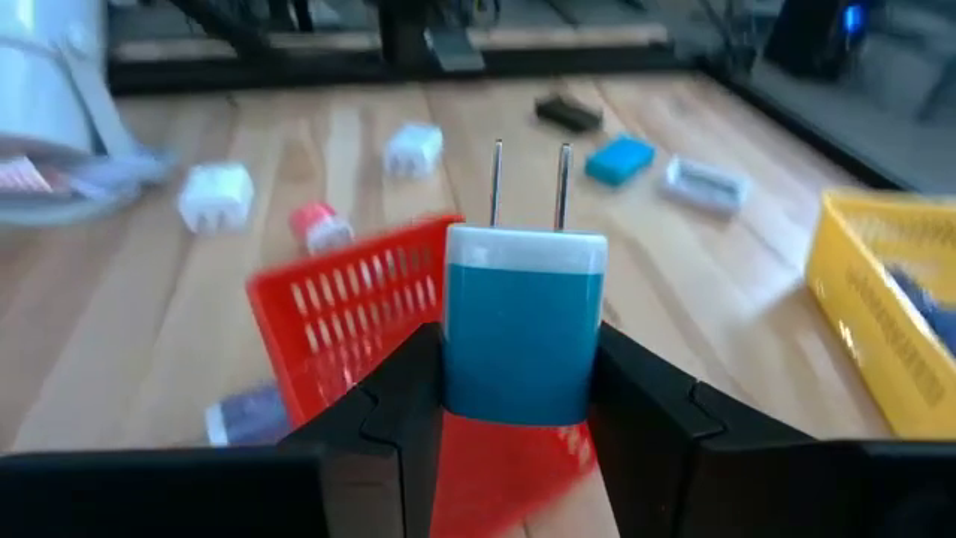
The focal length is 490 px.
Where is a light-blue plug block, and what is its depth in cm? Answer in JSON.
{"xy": [625, 156], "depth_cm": 41.1}
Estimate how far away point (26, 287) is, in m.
0.295
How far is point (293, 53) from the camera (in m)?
0.560
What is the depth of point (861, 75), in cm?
286.8
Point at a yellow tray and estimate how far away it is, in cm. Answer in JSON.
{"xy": [882, 230], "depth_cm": 30.5}
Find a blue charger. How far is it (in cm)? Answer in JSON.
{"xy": [526, 275], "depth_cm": 8.8}
